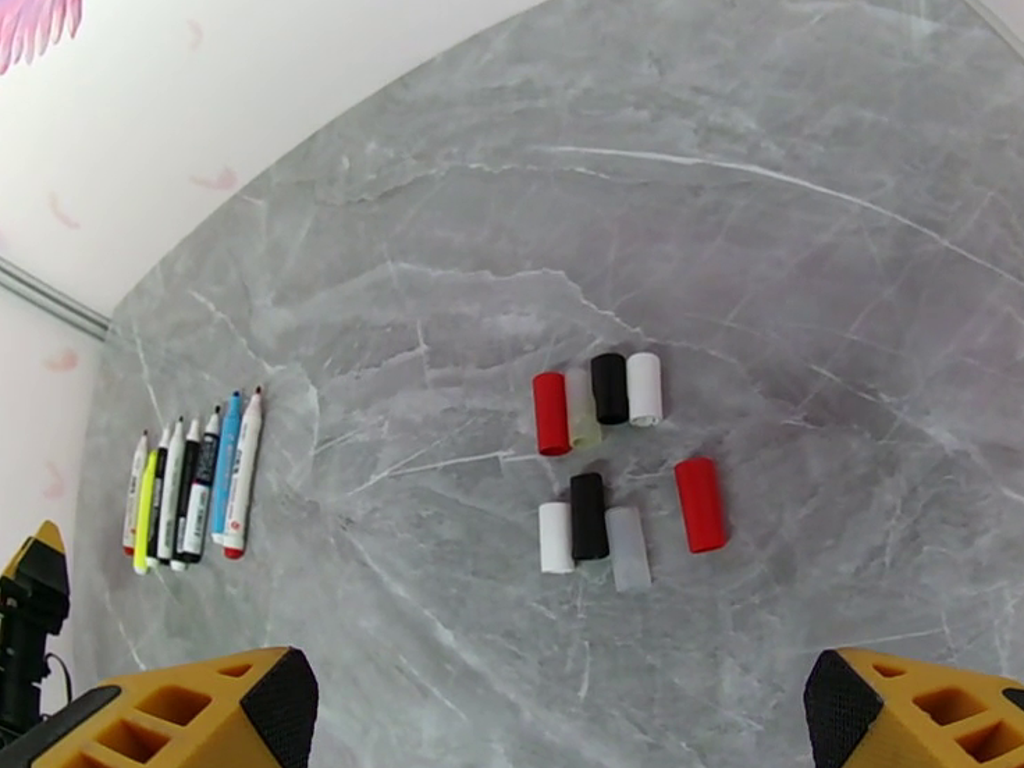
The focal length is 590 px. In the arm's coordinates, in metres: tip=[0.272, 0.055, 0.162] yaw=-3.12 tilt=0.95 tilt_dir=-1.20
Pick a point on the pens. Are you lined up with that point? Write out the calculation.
Pens: at (195, 482)
Spot straight below the gripper: (725, 649)
Error right in the image ≈ -0.392 m
Error up in the image ≈ 0.105 m
Image right, in the arm's axes = (cos(yaw), sin(yaw)) = (cos(-3.12), sin(-3.12)) = (-1.000, -0.022)
Image up, in the arm's axes = (-sin(yaw), cos(yaw)) = (0.022, -1.000)
Move = error right × image right + error up × image up = -0.392 × (-1.000, -0.022) + 0.105 × (0.022, -1.000) = (0.394, -0.096) m
Target = tip + move = (0.272, 0.055) + (0.394, -0.096) = (0.666, -0.041) m
Length of the move = √(0.394² + (-0.096)²) = 0.406 m
Lined up (within 0.02 m)? 0.406 ≥ 0.02, so no
